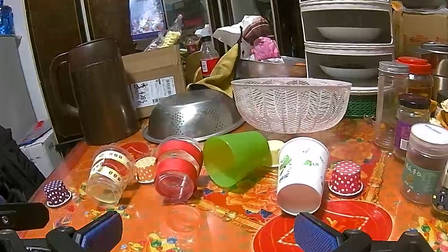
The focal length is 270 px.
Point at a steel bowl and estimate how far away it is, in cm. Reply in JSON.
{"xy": [201, 114], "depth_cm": 57.1}
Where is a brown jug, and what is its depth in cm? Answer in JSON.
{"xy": [106, 112], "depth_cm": 61.7}
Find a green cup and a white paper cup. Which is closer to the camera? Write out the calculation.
Green cup: at (233, 155), depth ≈ 35.1 cm
White paper cup: at (303, 158), depth ≈ 29.6 cm
Compare the depths: 29.6 < 35.1
Closer: white paper cup
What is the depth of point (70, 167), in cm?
53.7
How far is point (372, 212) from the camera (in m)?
0.272
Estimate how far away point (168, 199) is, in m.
0.376
